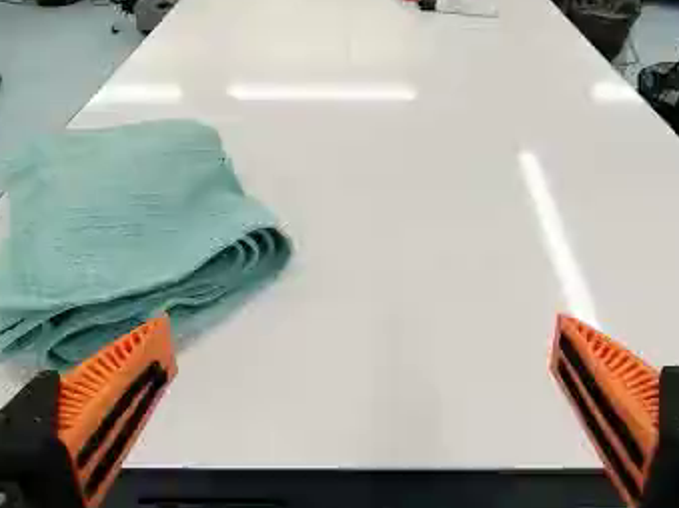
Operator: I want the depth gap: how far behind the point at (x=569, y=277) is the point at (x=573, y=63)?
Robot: Approximately 0.237 meters.
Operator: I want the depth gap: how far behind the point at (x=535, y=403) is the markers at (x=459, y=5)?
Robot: Approximately 0.463 meters.
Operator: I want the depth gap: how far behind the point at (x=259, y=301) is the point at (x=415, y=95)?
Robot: Approximately 0.205 meters.
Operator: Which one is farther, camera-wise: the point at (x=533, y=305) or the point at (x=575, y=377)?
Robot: The point at (x=533, y=305).
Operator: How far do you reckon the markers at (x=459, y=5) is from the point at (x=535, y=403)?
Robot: Approximately 0.652 meters.
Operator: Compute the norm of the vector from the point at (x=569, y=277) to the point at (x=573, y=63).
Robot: Approximately 0.360 meters.
